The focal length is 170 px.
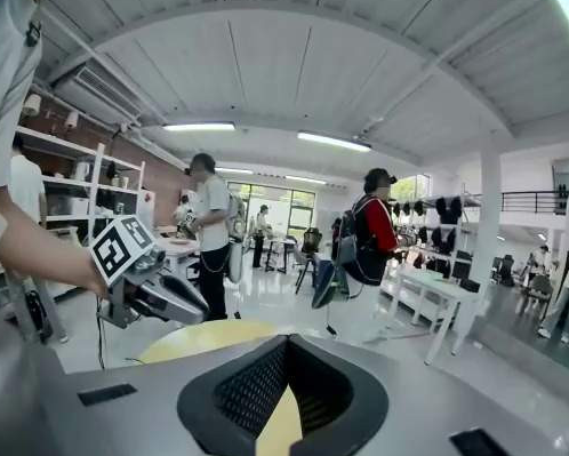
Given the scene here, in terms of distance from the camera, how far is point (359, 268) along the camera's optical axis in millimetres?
1219

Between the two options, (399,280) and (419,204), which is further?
(419,204)

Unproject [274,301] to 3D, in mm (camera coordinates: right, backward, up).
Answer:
(-153, -2433, -1086)

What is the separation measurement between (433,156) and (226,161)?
4736 millimetres

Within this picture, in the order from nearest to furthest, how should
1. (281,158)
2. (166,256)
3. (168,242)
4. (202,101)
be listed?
(166,256) < (168,242) < (202,101) < (281,158)

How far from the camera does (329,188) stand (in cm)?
471.6

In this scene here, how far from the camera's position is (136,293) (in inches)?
7.54

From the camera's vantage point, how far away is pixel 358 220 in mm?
1240

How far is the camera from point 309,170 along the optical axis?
177.31 inches

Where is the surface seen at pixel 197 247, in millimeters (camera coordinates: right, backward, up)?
(-918, -1715, -190)

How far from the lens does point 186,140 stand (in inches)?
140.89

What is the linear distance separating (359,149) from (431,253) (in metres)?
1.934

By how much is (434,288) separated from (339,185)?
3.906 metres

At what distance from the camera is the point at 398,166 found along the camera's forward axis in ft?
11.623

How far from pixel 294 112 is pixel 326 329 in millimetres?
3093

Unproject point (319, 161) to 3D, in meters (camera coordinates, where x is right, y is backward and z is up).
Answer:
(0.866, -4.260, 1.697)

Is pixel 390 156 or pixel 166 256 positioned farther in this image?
pixel 390 156

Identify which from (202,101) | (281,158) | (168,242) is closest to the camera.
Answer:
(168,242)

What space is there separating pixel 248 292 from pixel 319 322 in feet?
4.099

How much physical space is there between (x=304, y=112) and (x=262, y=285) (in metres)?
2.963

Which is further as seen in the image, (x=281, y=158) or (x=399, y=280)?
(x=281, y=158)

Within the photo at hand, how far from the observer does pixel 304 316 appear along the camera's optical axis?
2.071m

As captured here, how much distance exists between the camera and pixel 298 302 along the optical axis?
2470 millimetres
